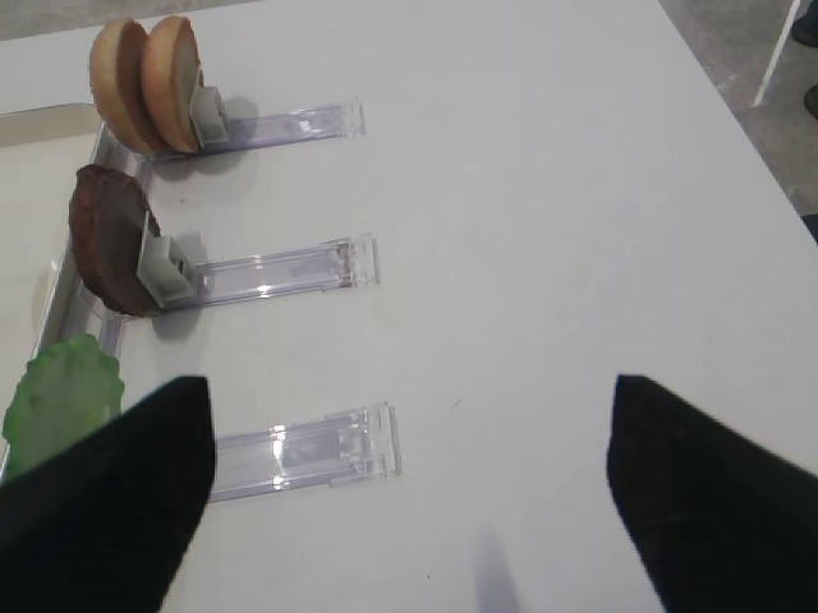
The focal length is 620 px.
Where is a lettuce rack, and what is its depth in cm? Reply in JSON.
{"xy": [307, 447], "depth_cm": 33.8}
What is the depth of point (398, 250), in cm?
41.3
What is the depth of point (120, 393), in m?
0.337
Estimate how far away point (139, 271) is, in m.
0.368
